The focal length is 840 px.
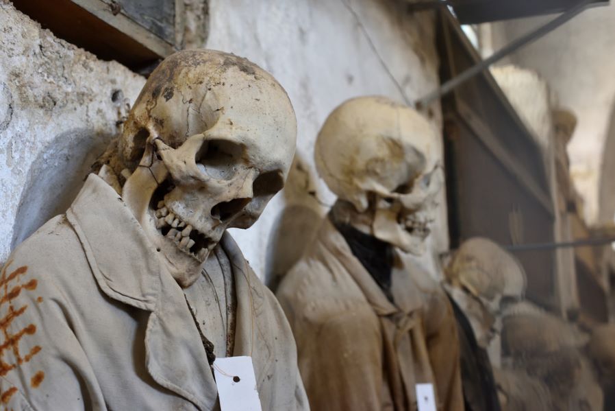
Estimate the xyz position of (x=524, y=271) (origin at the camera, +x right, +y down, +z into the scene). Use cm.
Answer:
(76, 23, 294)

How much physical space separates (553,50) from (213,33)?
7.16 feet

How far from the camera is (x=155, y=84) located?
1343 millimetres

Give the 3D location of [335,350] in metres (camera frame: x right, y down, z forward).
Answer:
(0.06, 0.31, 1.80)

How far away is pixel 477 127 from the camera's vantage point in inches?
135

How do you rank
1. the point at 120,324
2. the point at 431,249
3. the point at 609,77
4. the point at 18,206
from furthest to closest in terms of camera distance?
1. the point at 609,77
2. the point at 431,249
3. the point at 18,206
4. the point at 120,324

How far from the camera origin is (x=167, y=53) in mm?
1701

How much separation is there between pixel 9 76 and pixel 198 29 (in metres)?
0.55

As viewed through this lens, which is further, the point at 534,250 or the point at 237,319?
the point at 534,250

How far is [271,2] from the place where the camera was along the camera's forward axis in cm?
227

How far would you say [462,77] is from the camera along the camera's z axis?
3180 mm

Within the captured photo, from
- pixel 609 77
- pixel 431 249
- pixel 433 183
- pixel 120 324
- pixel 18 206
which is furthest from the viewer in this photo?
pixel 609 77

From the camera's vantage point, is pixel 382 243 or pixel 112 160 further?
pixel 382 243

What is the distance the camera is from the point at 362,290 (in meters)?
1.92

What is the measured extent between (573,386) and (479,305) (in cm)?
47

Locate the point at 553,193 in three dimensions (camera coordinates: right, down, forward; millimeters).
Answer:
(1034, -52, 3533)

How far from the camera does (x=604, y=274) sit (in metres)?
3.46

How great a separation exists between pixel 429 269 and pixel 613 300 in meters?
0.98

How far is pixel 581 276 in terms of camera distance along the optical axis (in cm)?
337

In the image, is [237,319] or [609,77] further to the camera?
[609,77]

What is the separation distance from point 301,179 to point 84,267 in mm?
1130

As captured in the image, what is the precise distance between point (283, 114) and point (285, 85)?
37.2 inches

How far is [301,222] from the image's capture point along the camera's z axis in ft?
7.23
